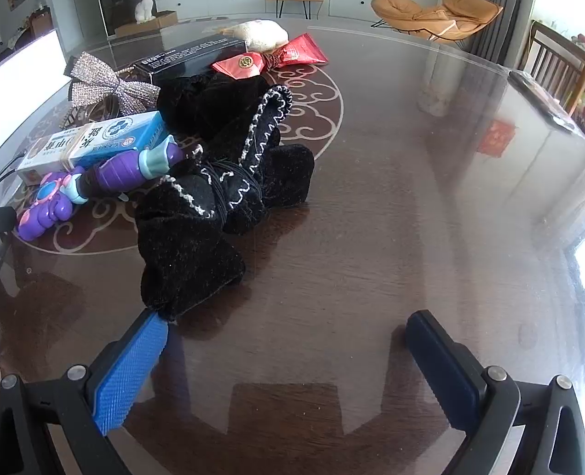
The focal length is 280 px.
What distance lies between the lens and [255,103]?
0.408 ft

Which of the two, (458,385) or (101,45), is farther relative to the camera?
(101,45)

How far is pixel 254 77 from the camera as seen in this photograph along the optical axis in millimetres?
146

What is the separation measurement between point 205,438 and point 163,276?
66mm

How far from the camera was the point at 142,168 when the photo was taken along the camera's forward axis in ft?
0.431

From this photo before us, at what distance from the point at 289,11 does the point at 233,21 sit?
231.6cm

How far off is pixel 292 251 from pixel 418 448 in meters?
0.109

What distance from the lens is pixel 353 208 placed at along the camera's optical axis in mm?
152

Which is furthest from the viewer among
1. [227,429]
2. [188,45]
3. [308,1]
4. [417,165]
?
[308,1]

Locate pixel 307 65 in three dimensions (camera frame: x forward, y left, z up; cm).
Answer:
(26.6, -1.7, 18.5)

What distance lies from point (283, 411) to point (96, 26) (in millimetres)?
4710

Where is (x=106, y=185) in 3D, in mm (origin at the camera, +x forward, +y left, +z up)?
(130, 103, 28)

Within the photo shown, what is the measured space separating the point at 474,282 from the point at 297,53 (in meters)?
0.260

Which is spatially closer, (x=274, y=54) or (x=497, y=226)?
(x=497, y=226)

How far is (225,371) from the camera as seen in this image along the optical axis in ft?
0.339

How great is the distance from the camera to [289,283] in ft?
0.415

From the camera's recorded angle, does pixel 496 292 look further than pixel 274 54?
No

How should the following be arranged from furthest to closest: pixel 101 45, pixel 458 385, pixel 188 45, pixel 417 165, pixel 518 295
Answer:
pixel 101 45
pixel 188 45
pixel 417 165
pixel 518 295
pixel 458 385

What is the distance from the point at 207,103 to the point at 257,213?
0.268 ft

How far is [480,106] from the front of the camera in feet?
0.804

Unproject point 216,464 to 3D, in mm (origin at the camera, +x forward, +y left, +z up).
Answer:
(80, 28, -88)

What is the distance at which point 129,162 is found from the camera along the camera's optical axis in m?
0.129

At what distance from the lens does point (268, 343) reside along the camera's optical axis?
111mm
